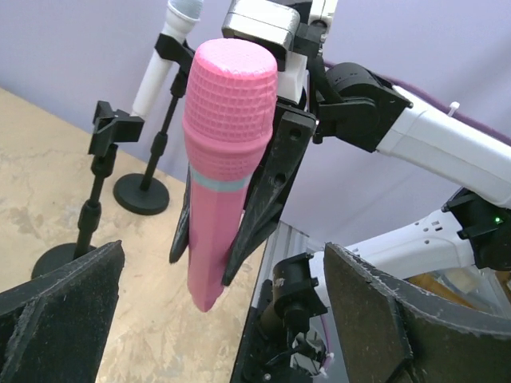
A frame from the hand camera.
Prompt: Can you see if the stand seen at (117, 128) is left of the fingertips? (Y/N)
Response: Y.

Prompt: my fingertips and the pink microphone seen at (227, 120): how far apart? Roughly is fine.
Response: 6 centimeters.

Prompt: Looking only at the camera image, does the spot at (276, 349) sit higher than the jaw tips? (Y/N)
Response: N.

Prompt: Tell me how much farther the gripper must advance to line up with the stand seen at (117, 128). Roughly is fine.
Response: 20 centimeters.

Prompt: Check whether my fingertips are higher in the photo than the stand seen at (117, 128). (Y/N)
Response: N.

